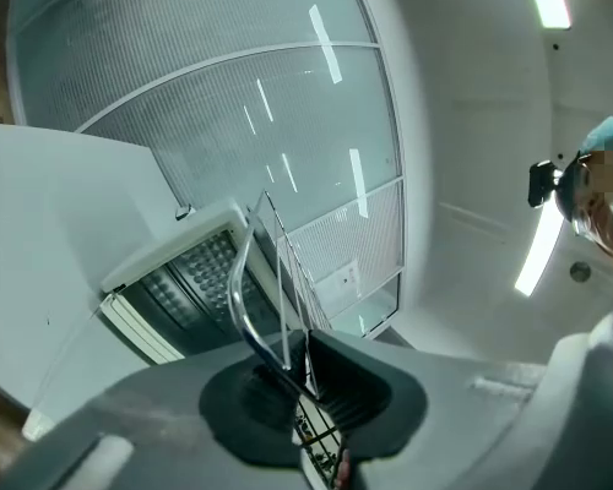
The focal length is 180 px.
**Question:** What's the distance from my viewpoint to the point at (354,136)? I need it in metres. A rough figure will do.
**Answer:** 1.12 metres

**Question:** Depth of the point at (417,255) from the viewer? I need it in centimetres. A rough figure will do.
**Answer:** 208 centimetres

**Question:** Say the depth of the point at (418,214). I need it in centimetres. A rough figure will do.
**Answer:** 179 centimetres

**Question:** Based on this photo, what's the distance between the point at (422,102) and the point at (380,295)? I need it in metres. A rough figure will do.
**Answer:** 2.08 metres

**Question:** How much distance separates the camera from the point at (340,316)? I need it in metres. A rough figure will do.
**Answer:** 1.84 metres

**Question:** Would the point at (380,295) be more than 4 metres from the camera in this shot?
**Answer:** no

